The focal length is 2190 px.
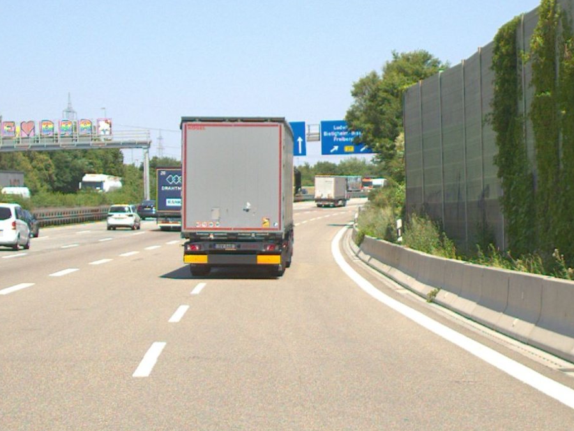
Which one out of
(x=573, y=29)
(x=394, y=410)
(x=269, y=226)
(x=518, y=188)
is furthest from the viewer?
(x=269, y=226)

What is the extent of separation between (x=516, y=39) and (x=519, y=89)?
1.04 m

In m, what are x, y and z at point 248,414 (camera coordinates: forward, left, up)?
(17.61, 0.31, -1.59)

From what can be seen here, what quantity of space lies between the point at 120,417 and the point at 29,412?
0.97m

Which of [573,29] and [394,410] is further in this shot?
[573,29]

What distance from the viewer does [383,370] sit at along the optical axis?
22.6m

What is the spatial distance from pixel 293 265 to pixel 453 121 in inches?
395

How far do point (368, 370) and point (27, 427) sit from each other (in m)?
6.90

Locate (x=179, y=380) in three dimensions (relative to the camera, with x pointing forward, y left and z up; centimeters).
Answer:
(2111, 104, -158)

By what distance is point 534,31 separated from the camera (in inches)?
1752

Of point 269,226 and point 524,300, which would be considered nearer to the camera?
point 524,300

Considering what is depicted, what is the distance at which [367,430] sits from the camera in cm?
1621

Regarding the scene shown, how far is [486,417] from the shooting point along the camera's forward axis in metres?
17.2

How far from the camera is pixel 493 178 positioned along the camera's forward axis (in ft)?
177

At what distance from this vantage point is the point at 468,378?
70.7 ft

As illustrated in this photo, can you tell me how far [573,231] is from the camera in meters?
38.2

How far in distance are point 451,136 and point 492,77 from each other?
333 inches

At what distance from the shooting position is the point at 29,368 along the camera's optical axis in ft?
76.1

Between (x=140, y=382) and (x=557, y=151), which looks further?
(x=557, y=151)

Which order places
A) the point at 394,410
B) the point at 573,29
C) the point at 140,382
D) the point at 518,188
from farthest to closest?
the point at 518,188 → the point at 573,29 → the point at 140,382 → the point at 394,410

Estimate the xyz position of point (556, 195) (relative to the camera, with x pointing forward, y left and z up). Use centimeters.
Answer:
(4053, -499, 36)

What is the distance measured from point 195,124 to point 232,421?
1422 inches

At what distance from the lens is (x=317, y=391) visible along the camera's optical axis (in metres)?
19.9
